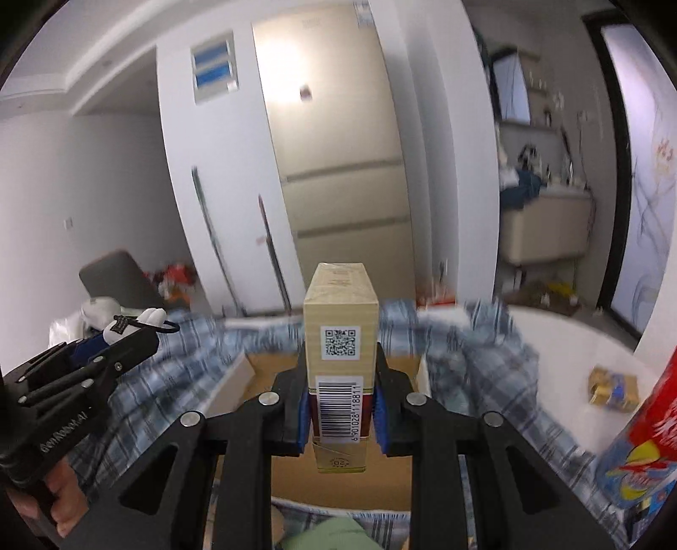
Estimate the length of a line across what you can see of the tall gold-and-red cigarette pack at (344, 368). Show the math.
Actual size ≈ 2.3 cm
Edges: (307, 368), (374, 368)
Apparent size = 374 - 307 = 67 px
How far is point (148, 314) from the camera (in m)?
0.164
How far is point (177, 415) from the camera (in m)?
0.279
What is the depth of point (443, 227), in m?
1.377
